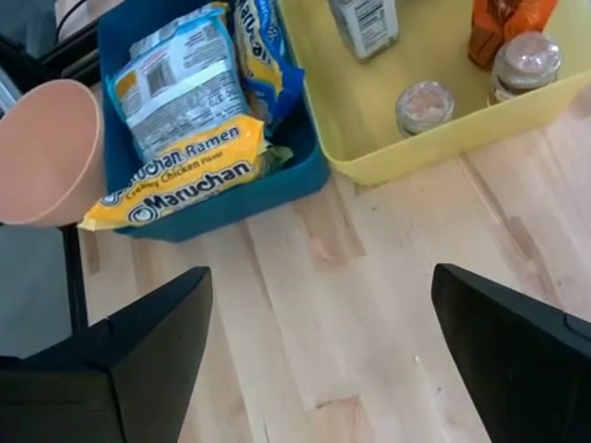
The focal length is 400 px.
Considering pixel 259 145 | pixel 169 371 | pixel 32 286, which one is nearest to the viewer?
pixel 169 371

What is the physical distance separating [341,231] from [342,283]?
0.139 feet

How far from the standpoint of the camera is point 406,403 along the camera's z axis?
0.278m

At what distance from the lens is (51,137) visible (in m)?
0.419

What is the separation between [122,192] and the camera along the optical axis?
26.5cm

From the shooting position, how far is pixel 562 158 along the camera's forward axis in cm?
28.8

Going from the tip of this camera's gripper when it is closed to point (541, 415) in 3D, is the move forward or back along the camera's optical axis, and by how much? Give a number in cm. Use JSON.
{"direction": "back", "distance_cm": 3.6}

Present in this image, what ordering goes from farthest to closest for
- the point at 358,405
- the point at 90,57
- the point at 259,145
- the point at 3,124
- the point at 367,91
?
the point at 90,57 > the point at 3,124 > the point at 367,91 > the point at 358,405 > the point at 259,145

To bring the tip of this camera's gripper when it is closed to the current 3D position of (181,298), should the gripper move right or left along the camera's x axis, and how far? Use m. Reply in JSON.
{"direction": "left", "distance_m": 0.034}

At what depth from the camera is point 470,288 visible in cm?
9.4

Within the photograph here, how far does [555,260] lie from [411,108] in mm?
142

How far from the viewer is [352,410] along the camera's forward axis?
0.288 m

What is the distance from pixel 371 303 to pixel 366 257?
0.035 metres

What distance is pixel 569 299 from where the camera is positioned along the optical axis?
26.2 cm

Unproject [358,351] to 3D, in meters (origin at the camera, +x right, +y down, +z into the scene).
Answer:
(0.047, 0.096, 0.298)

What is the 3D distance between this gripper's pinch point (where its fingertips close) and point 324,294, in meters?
0.214

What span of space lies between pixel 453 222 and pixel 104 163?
0.297 metres

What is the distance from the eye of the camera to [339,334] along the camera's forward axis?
12.05 inches

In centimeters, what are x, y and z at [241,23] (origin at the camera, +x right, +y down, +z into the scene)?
(-4.4, -16.1, 32.3)

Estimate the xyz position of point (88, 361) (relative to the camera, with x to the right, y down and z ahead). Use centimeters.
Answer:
(-3.1, 2.1, 5.9)

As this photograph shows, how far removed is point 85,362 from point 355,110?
1.083ft

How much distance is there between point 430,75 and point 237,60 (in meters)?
0.165

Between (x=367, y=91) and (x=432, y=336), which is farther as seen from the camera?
(x=367, y=91)

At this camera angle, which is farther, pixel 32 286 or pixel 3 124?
pixel 32 286

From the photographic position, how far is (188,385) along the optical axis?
8.9 centimetres

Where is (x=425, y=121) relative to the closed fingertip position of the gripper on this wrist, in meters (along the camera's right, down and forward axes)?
(0.077, -0.085, 0.159)
